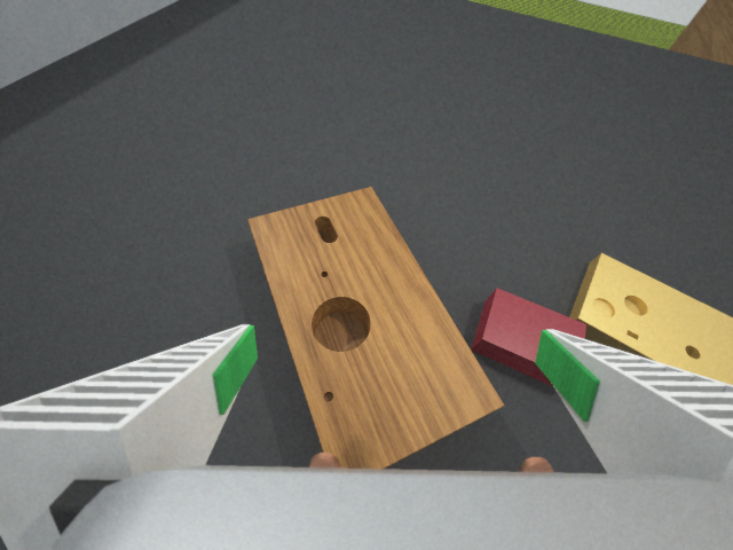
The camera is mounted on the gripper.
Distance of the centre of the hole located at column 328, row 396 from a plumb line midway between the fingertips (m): 0.029
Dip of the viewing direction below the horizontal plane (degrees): 58
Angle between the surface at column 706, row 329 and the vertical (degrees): 90
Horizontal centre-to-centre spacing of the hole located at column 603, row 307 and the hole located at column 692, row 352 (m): 0.072
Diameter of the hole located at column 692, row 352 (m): 0.011
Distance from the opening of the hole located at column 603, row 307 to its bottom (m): 0.003
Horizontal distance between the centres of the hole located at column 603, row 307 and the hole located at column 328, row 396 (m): 0.247
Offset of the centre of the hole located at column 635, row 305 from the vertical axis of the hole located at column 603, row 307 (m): 0.031
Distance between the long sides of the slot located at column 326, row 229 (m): 0.014
